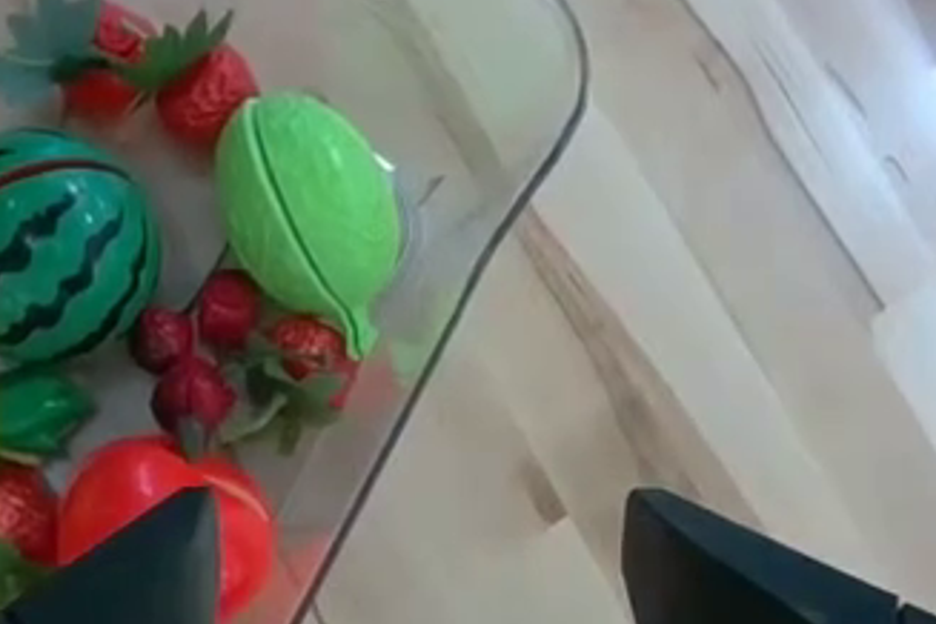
[request] Before I do anything, I need to know how wide the lime-green fruit is. (in centimetres)
[reply] 6.4 centimetres.
[request] how far apart the striped watermelon at [41, 233] and the lime-green fruit at [301, 181]
(in centimetres)
[reply] 7.2 centimetres.
[request] What's the camera's distance to the lime-green fruit? (in centimetres)
[reply] 26.1 centimetres.
